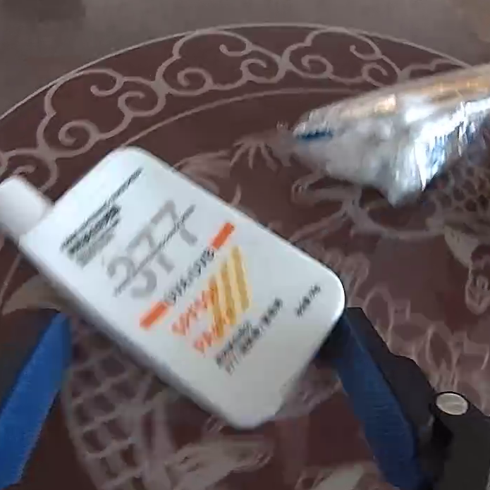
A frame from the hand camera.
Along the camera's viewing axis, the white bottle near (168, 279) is 11.0 cm out.
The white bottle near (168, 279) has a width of 4.8 cm.
